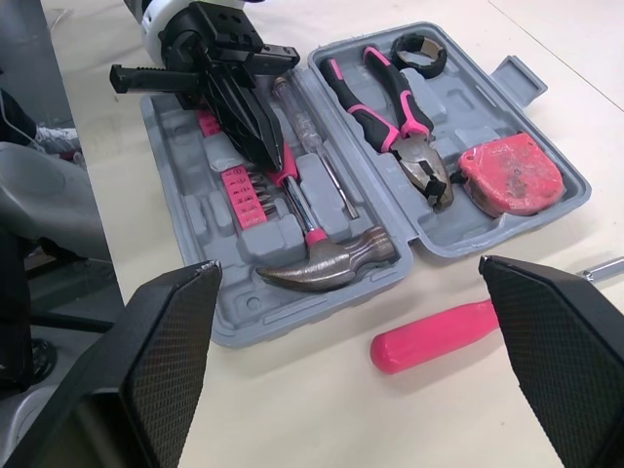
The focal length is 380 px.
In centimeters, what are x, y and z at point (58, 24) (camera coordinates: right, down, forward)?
(-23.5, -19.4, 34.9)

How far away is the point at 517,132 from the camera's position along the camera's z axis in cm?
26.9

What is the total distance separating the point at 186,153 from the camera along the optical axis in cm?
26.0

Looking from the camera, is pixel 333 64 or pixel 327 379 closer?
pixel 327 379

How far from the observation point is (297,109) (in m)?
0.276

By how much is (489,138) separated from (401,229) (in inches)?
4.00

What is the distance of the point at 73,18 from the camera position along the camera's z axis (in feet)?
1.167

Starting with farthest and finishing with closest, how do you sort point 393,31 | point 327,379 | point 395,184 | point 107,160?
point 393,31, point 107,160, point 395,184, point 327,379

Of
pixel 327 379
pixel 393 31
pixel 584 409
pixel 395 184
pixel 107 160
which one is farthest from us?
pixel 393 31

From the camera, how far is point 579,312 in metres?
0.066

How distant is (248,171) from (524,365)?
199 mm

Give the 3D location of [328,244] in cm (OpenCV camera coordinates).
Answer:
(0.8, 0.5, 21.6)

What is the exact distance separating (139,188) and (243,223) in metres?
0.088

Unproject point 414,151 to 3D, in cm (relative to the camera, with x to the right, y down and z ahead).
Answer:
(6.7, -5.6, 25.5)

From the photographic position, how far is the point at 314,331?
0.213 metres

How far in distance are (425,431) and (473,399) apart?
0.031 meters

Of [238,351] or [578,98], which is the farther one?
[578,98]

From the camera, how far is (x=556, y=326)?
0.071 meters

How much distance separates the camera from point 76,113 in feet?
0.962

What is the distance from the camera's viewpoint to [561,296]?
7.0 cm

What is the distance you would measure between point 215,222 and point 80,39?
250mm

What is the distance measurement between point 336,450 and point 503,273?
0.454ft
